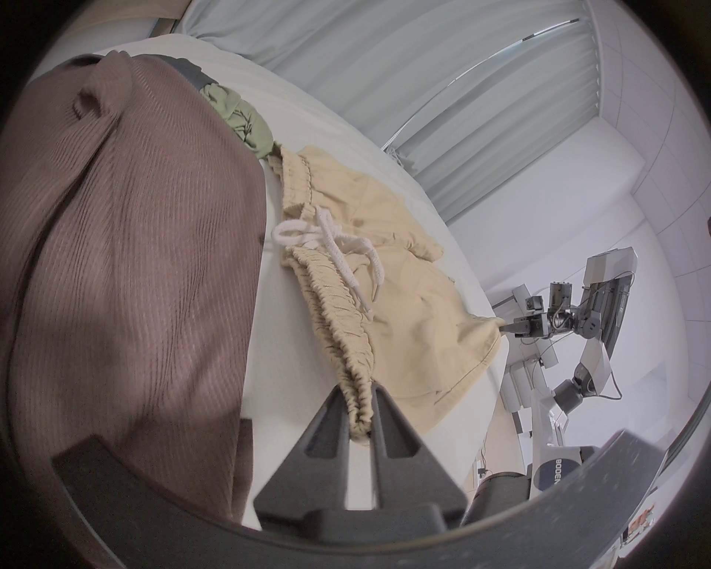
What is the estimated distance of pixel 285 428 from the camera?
0.295 feet

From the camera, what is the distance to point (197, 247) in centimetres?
8.6

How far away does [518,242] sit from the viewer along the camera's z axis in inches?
68.15

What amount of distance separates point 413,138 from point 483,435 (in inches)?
64.10

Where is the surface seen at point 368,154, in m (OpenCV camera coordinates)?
(0.052, -0.506, 0.660)

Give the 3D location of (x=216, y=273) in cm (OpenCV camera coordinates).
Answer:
(-7.9, -0.6, 9.4)

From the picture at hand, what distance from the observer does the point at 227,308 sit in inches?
3.64

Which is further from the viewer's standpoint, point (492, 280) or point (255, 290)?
point (492, 280)

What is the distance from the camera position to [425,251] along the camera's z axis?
358 millimetres

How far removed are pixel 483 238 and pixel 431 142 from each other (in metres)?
1.29

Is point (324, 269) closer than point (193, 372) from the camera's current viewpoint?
No

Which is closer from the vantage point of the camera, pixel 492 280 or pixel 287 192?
pixel 287 192

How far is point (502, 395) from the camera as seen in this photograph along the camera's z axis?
1.76 m

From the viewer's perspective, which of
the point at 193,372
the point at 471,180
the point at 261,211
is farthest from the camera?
the point at 471,180

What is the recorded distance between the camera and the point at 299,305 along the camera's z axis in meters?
0.15

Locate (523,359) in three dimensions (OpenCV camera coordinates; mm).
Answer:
(2095, 930, 1811)

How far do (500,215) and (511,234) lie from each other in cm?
25.0

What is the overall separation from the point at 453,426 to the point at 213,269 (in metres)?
0.30

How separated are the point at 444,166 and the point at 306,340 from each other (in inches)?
73.03

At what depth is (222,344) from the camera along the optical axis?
0.08 meters

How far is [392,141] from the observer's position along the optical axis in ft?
3.80

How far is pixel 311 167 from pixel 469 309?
1.716 feet

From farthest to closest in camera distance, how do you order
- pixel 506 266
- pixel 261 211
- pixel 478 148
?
pixel 506 266
pixel 478 148
pixel 261 211
